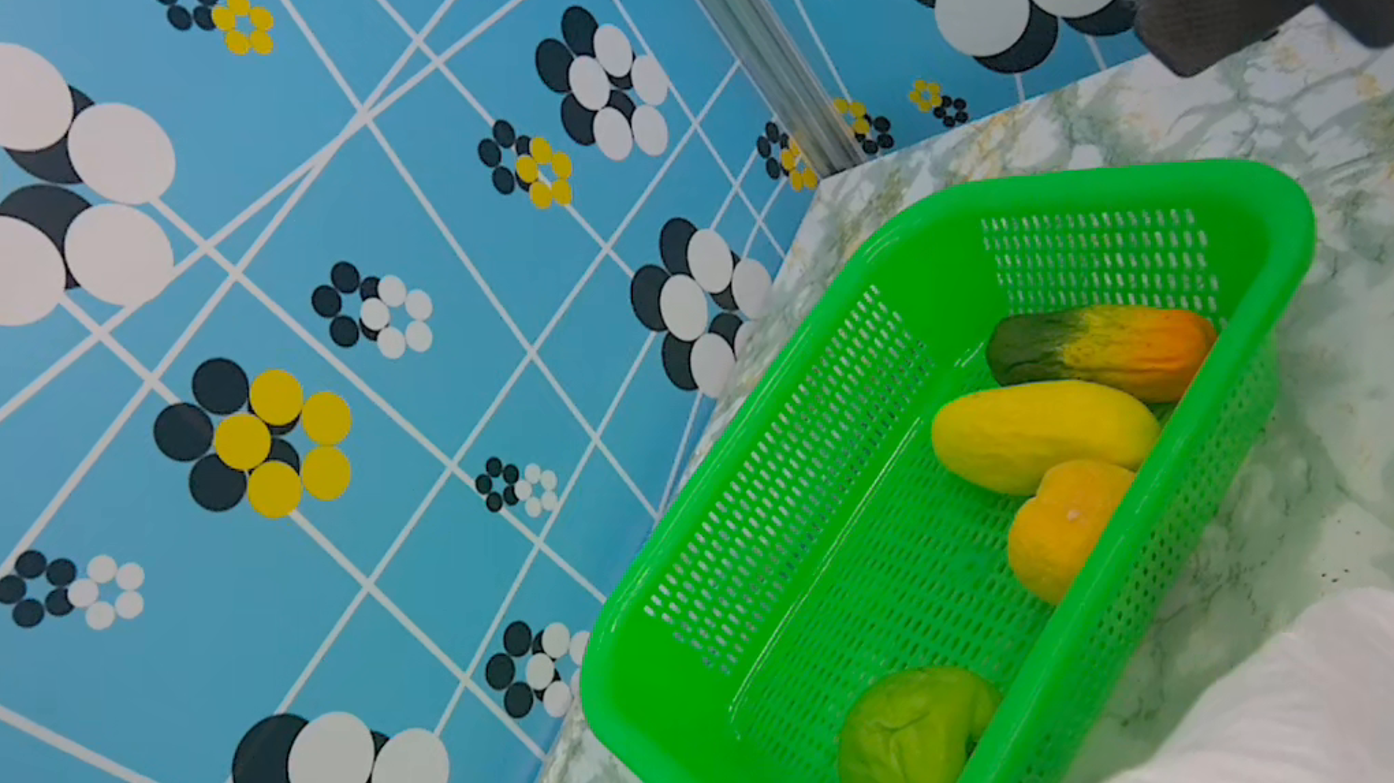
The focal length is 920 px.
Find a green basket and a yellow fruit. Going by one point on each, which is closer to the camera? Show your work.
Green basket: pixel (823, 571), depth ≈ 57.2 cm
Yellow fruit: pixel (1061, 521), depth ≈ 40.4 cm
Comparison: 40.4 < 57.2
Closer: yellow fruit
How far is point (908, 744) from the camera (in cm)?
37.6
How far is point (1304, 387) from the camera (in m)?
0.437
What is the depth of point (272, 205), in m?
0.588
